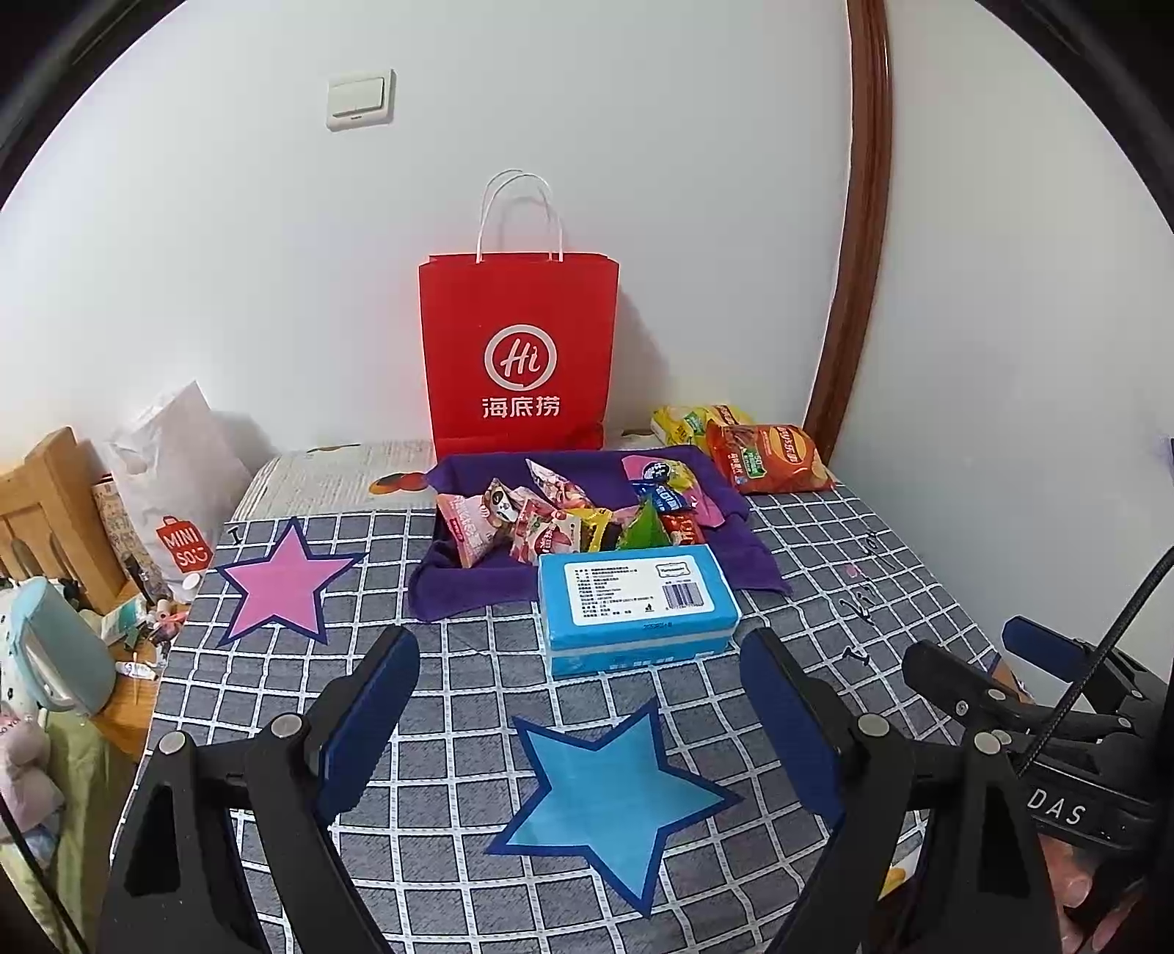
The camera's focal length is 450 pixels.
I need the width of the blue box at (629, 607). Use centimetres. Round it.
Approx. 10 centimetres
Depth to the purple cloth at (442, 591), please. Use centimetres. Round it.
Approx. 38 centimetres
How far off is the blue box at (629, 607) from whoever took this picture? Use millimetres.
Approx. 342 millimetres
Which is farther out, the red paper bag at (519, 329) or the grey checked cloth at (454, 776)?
The red paper bag
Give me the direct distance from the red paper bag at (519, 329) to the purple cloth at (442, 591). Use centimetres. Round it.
Approx. 30 centimetres
